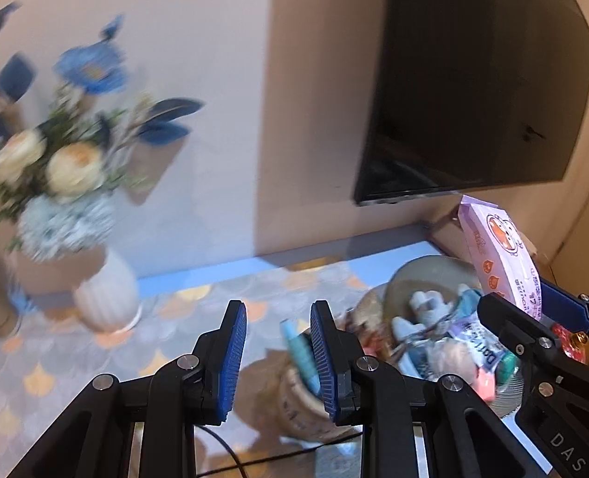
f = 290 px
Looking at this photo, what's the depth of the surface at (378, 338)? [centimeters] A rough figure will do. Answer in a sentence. The surface at (378, 338) sits 23 centimeters from the camera.
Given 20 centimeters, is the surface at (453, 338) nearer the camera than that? Nope.
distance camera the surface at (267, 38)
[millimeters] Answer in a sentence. From the viewpoint of this photo, the surface at (267, 38) is 261 millimeters away.
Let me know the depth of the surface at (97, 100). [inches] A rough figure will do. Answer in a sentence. In this image, the depth of the surface at (97, 100) is roughly 9 inches.
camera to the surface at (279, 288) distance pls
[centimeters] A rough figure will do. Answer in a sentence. The depth of the surface at (279, 288) is 43 centimeters.
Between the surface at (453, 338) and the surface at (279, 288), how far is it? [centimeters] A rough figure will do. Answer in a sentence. The surface at (279, 288) and the surface at (453, 338) are 26 centimeters apart.
